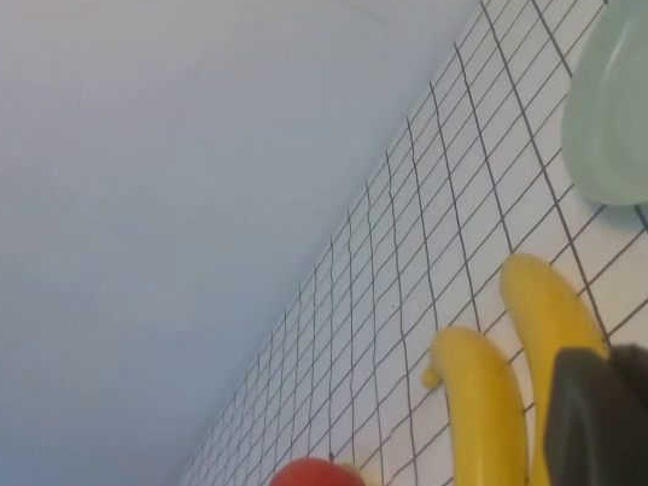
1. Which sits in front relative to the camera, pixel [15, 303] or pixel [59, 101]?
Pixel [59, 101] is nearer.
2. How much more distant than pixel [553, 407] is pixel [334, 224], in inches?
About 34.8 in.
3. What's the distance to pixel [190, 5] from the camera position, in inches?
Close to 32.8 in.
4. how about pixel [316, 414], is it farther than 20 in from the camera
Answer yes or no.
yes
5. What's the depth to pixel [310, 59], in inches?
Looks like 34.4 in.
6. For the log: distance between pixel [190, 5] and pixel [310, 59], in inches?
approx 5.8 in
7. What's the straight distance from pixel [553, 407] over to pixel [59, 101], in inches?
That's roughly 33.9 in.
